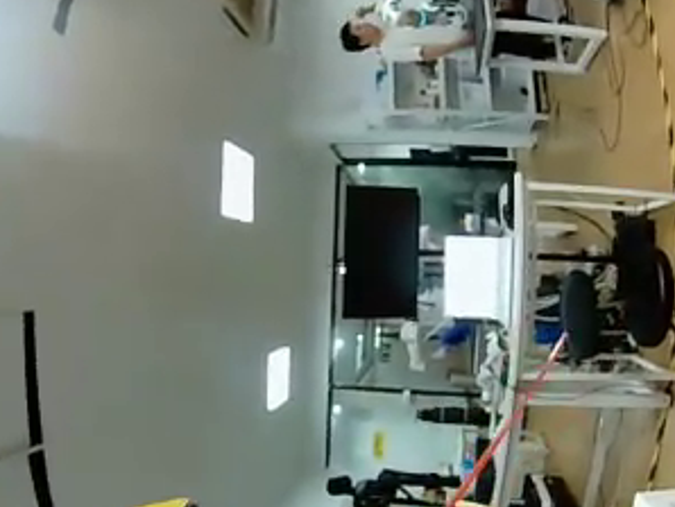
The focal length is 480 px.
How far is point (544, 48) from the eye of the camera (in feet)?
10.05

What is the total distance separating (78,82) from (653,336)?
8.310ft

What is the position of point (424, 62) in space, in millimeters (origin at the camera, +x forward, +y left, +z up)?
(4447, -868, 1918)

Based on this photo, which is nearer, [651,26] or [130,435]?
[651,26]

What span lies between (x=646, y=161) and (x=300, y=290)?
410.8 cm

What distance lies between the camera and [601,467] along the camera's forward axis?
1.97m

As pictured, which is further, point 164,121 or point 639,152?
point 164,121

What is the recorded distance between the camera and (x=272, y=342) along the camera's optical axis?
461.9 centimetres

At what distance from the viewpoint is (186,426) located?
300.4 centimetres

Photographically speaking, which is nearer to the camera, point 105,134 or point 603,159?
point 105,134

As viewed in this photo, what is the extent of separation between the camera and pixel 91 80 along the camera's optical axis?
2.02 metres

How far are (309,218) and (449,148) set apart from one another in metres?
2.02

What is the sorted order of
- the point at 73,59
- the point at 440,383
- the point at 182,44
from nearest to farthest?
the point at 73,59, the point at 182,44, the point at 440,383

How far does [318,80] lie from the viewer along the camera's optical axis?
16.115ft

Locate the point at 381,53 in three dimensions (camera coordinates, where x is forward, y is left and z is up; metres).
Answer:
(3.224, -0.321, 1.449)

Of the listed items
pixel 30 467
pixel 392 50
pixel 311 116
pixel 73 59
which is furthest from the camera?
pixel 311 116

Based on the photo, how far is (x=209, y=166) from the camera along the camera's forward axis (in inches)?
130.19

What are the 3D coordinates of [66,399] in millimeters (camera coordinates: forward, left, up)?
(1883, 1257, -652)

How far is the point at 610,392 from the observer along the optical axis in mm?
1649

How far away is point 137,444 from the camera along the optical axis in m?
2.42

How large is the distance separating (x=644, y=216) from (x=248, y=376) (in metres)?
3.32

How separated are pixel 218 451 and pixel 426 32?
351.2 cm

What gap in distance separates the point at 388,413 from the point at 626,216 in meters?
4.42
